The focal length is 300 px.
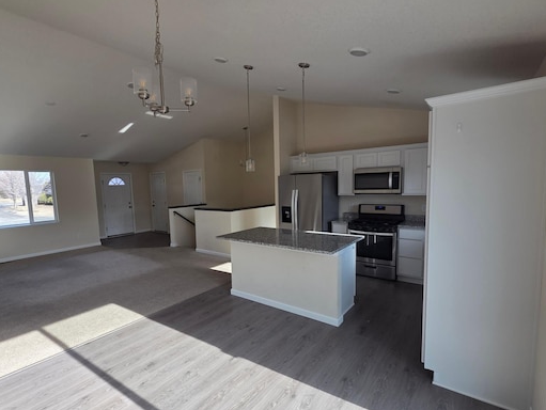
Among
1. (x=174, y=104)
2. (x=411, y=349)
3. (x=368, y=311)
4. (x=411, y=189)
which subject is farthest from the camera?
(x=174, y=104)

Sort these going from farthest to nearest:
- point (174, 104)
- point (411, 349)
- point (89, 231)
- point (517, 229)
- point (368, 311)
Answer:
point (89, 231) → point (174, 104) → point (368, 311) → point (411, 349) → point (517, 229)

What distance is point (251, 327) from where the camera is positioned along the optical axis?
327 cm

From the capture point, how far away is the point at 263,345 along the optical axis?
2900 millimetres

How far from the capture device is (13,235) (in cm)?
638

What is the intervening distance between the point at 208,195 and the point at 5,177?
4.65 meters

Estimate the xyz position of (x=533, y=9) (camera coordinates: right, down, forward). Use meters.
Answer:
(1.37, -1.03, 1.78)

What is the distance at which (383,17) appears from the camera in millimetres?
2092

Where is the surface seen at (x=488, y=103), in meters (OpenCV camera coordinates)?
(1.38, -0.65, 2.10)

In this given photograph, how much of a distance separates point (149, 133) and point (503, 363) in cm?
739

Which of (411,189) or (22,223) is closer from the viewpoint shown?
(411,189)

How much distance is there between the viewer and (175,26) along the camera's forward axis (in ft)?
9.00

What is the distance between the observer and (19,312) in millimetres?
3609

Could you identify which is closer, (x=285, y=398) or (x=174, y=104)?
(x=285, y=398)

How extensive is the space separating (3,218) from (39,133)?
7.45ft

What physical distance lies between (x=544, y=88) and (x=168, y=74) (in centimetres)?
474

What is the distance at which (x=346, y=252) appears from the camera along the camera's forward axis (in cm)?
357

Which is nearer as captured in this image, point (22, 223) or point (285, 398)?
point (285, 398)

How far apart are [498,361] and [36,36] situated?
18.0 ft

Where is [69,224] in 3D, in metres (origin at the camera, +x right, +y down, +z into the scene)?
(-5.23, 0.51, 7.38)

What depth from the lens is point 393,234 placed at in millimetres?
4732

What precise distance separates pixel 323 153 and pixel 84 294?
15.2 ft

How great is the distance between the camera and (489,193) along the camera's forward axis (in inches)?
83.5
